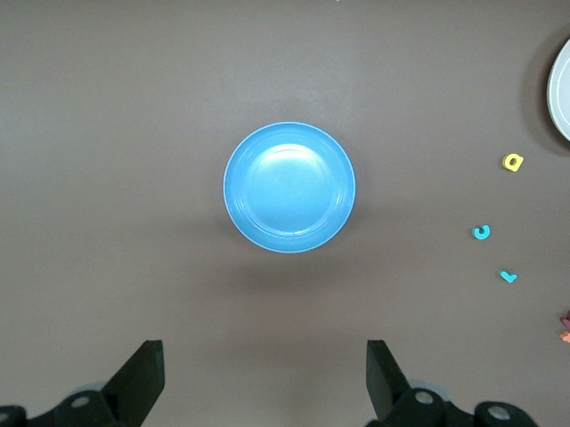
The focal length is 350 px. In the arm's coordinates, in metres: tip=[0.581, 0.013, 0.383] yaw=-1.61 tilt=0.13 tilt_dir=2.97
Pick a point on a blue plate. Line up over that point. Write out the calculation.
Blue plate: pixel (289, 186)
Spot straight below the gripper: (285, 204)
Offset right in the image: about 0.008 m
Offset up in the image: about 0.027 m
Image right, in the arm's axes = (cos(yaw), sin(yaw)) = (cos(-1.61), sin(-1.61)) = (-0.039, -0.999)
Image up, in the arm's axes = (-sin(yaw), cos(yaw)) = (0.999, -0.039)
Move = offset right * image right + offset up * image up = 0.008 * (-0.039, -0.999) + 0.027 * (0.999, -0.039) = (0.027, -0.009) m
Goal = tip + move = (0.581, 0.013) + (0.027, -0.009) = (0.608, 0.004) m
Distance to move = sqrt(0.027^2 + (-0.009)^2) = 0.028 m
Already lined up (within 0.02 m)? 0.028 >= 0.02, so no
